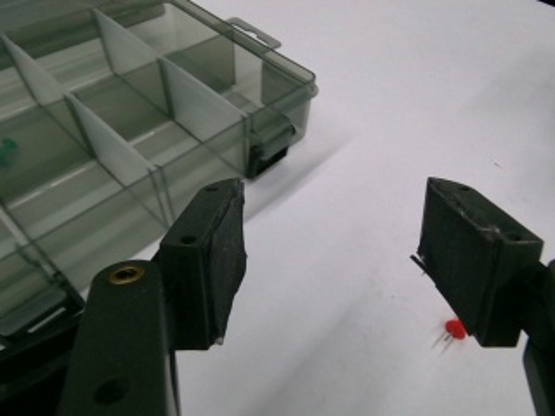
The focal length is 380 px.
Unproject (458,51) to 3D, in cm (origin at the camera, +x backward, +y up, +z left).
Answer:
(-30.2, 13.2, -15.2)

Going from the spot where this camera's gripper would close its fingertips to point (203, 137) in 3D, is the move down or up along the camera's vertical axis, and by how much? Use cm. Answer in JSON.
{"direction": "up", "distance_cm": 4.1}

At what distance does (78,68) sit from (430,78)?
23.8 cm

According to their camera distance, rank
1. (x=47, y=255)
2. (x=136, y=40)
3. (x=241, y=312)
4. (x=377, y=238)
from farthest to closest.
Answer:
(x=136, y=40) > (x=377, y=238) > (x=241, y=312) > (x=47, y=255)

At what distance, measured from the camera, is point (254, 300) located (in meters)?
0.163

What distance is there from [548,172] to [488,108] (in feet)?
0.210

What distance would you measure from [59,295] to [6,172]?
0.245 feet

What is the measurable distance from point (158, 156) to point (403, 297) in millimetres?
146

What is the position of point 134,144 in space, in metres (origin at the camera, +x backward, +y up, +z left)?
(-0.214, 0.035, 0.078)

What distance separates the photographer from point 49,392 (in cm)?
6.5

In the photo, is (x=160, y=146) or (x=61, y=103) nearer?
(x=61, y=103)

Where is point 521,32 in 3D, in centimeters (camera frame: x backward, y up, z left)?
(-33.3, 16.6, -22.9)

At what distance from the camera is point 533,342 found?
70 millimetres

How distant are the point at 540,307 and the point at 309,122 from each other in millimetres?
185

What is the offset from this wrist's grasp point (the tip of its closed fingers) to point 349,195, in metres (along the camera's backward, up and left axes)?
(-0.092, 0.009, -0.020)

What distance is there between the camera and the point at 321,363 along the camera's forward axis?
0.149m

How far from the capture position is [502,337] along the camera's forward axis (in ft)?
0.253

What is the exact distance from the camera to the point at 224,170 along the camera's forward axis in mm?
182

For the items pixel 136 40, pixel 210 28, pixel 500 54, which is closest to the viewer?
pixel 136 40

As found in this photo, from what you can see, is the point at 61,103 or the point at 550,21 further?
the point at 550,21

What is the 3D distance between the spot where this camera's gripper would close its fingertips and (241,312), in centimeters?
7.4

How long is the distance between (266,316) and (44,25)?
19.4 cm

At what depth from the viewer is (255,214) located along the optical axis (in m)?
0.191

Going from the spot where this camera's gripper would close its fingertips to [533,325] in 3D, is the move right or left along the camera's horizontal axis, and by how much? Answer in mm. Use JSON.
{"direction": "right", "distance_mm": 31}

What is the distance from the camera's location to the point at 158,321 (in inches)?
2.45

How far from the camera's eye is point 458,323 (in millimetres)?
154

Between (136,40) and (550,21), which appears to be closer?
(136,40)
